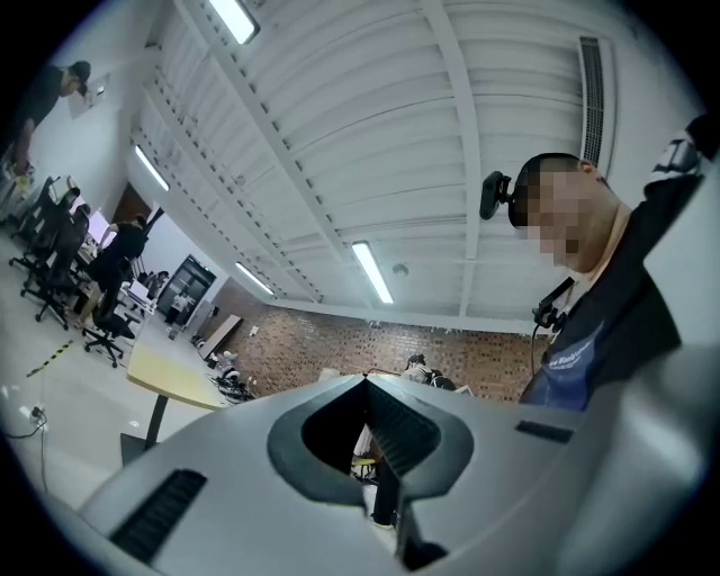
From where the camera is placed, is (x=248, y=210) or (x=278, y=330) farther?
(x=278, y=330)

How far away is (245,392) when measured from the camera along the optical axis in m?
2.879

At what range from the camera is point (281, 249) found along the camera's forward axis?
2909 mm

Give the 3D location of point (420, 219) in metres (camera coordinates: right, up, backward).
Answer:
(0.606, 0.729, -1.678)

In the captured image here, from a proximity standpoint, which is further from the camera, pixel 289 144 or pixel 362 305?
pixel 362 305

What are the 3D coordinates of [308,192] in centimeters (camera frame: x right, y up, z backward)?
(-60.5, 107.6, -171.5)

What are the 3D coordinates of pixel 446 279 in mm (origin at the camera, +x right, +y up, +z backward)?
(1175, 130, -2264)

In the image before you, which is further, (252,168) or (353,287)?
(353,287)

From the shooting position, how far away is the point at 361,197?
167.7cm

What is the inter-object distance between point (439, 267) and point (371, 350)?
1.695 metres

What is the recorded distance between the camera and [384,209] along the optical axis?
1.721 meters

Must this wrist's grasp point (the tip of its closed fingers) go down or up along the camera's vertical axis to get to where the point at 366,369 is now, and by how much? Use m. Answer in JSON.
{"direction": "down", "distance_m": 1.247}

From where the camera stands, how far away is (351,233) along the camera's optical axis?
2.143 meters

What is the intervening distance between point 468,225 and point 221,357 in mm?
5937

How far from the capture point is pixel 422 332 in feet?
8.574

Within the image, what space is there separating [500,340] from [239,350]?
587.8 centimetres

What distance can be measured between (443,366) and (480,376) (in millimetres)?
539

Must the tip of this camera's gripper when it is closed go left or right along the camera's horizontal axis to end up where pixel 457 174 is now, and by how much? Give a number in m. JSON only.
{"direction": "right", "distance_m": 0.800}

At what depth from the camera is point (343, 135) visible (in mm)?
1190

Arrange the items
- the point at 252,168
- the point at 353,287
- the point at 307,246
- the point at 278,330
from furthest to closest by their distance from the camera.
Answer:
the point at 278,330 → the point at 353,287 → the point at 307,246 → the point at 252,168

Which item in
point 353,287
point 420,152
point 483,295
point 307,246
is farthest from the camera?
point 353,287

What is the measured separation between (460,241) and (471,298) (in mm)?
1042

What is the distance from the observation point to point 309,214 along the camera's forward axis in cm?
181.4

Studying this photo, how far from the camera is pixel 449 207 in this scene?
4.774ft

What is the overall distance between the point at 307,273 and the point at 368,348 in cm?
188.3

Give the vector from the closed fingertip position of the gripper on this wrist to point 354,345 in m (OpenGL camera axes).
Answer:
(-0.148, -0.962, -2.810)

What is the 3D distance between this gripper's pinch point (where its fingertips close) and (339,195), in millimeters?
1963
